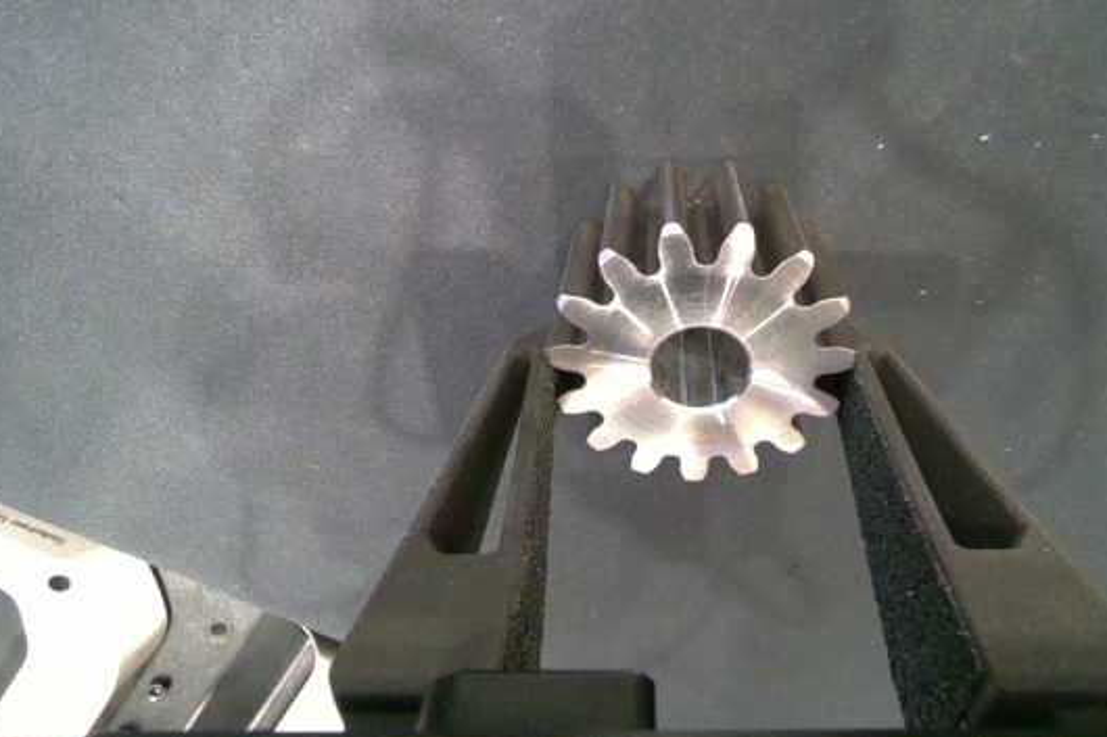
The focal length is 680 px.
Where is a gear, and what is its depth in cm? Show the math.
Pixel: (719, 305)
Edges: (548, 350), (853, 350)
Size in pixels = 853 − 548 = 305 px
Actual size ≈ 4.5 cm
Distance = focal length × actual size / size in pixels = 680 × 4.5 / 305 = 10.0 cm
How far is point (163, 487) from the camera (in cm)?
17.5
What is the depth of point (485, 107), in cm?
11.8
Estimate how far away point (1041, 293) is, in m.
0.14
